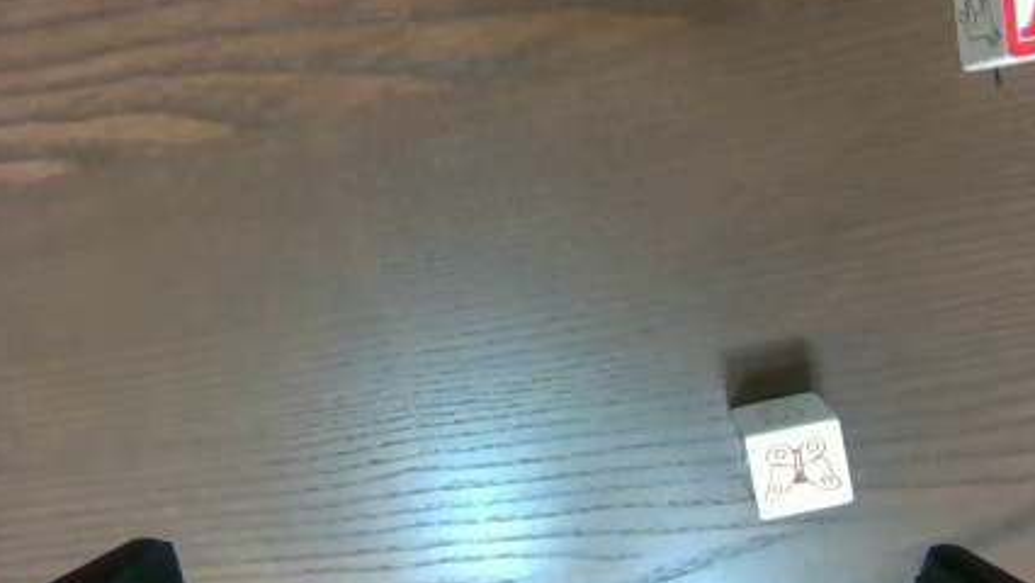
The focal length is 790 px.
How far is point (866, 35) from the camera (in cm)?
25.6
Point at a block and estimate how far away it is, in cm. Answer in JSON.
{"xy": [788, 426], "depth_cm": 24.7}
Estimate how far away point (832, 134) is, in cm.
26.2
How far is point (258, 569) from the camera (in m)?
0.30
